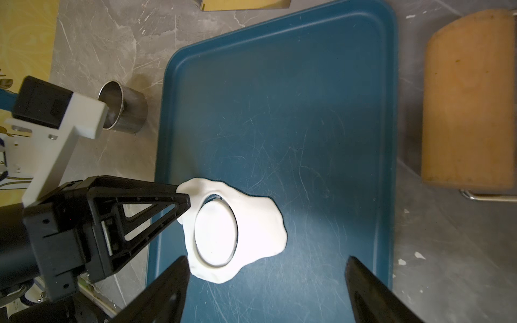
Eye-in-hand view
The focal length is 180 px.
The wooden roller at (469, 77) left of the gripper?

nope

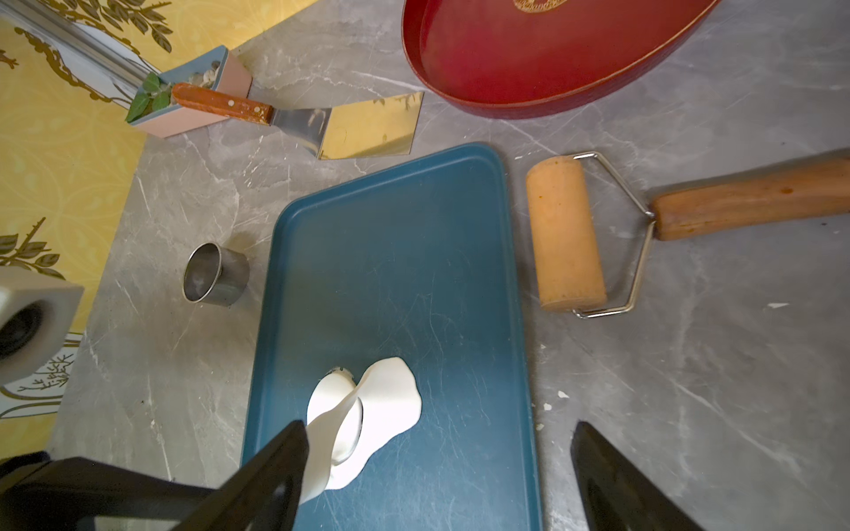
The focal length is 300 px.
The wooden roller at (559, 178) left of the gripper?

nope

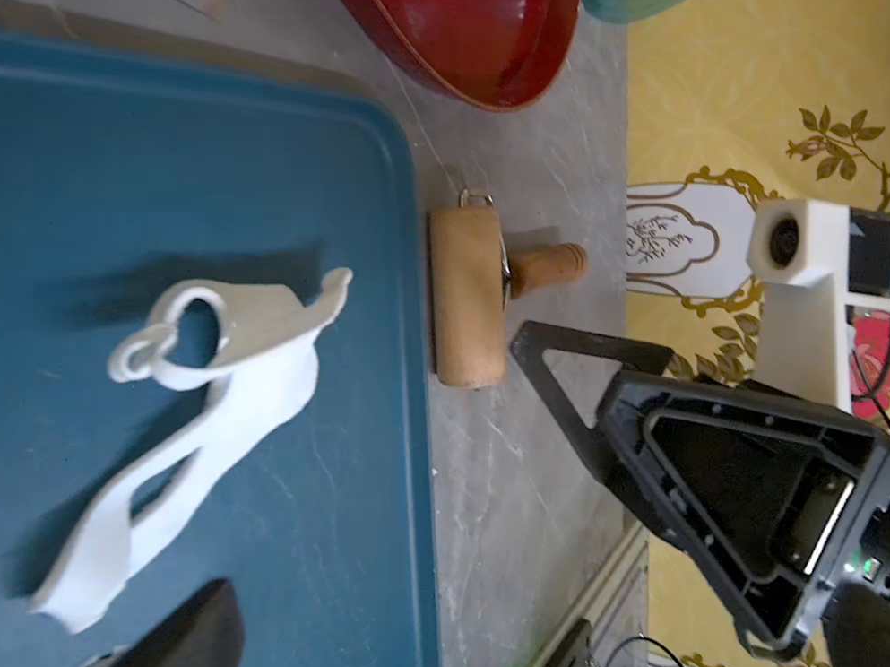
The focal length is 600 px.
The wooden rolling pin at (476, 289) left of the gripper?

yep

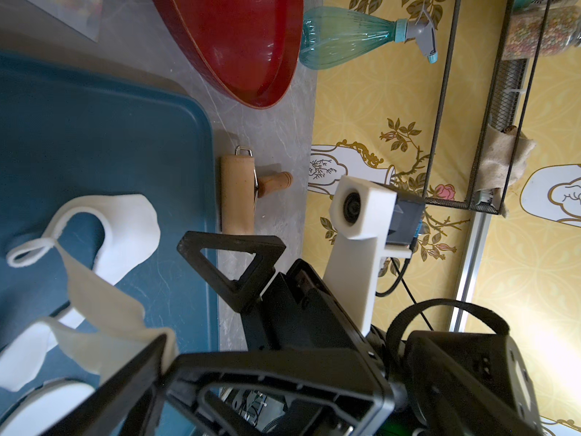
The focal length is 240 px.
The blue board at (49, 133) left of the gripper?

yep

